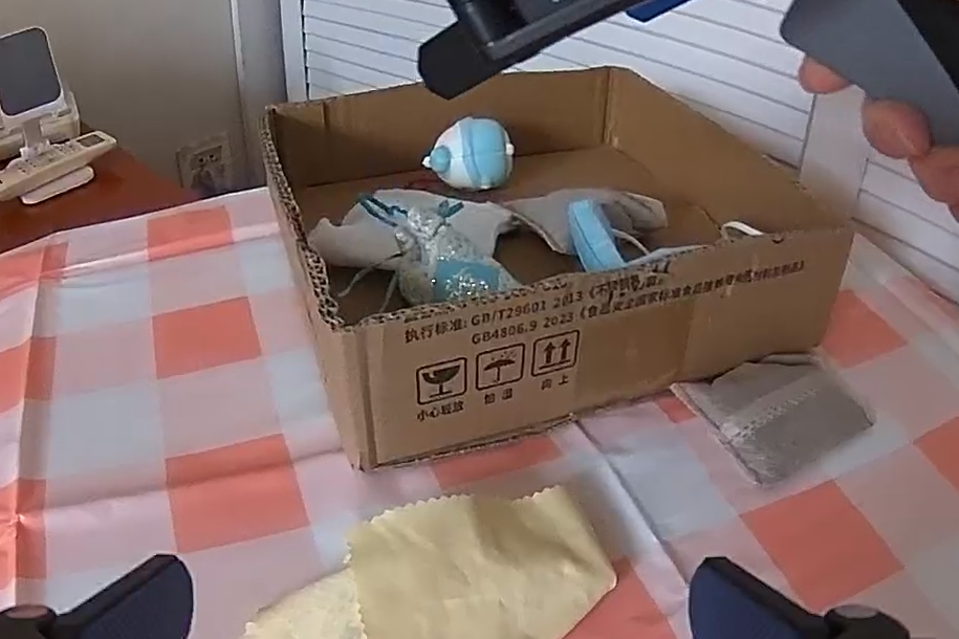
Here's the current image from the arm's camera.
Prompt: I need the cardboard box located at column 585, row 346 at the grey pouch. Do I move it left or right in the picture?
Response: right

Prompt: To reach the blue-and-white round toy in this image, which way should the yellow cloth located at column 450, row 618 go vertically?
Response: up

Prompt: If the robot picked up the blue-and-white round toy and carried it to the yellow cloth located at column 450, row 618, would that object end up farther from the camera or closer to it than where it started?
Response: closer

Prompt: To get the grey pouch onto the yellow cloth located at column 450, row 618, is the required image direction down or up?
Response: down

